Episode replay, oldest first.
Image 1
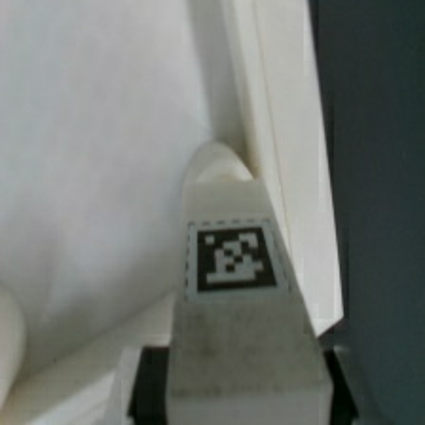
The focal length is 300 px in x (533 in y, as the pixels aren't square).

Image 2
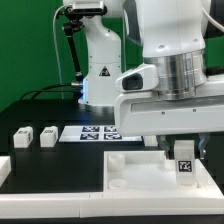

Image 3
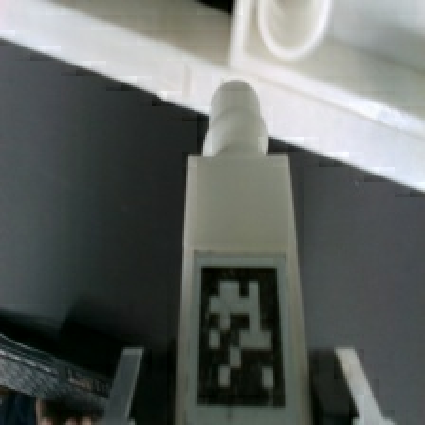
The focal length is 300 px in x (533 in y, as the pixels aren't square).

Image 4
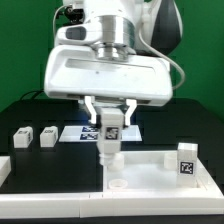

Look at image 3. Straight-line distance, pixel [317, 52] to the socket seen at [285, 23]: 1.0 inches.
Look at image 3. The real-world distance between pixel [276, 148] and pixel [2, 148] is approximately 8.9 inches.
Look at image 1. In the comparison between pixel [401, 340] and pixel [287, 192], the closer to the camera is pixel [287, 192].
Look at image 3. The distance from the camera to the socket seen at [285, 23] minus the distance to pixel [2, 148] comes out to -3.9 inches.
